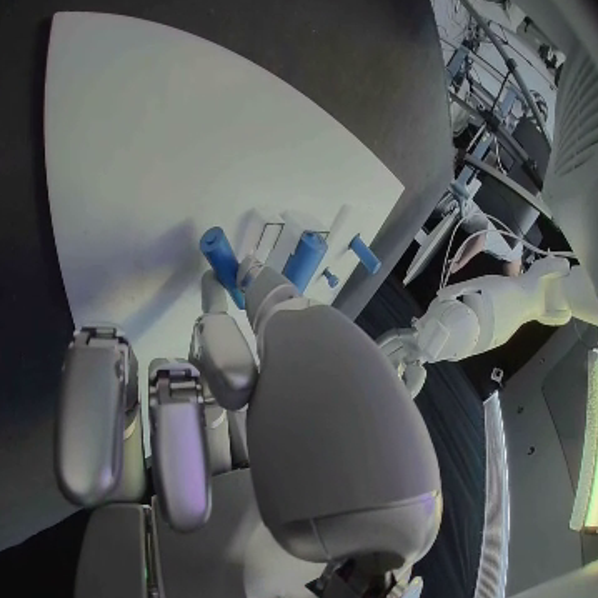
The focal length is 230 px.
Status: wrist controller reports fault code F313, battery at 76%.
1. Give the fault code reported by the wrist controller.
Fault code F313
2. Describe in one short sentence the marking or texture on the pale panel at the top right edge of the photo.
It has a series of parallel slats or grooves, like a vent.
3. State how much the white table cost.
The photo doesn't show what the table cost, so I can't tell.
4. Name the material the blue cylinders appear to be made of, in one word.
Plastic
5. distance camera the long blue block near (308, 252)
168 mm
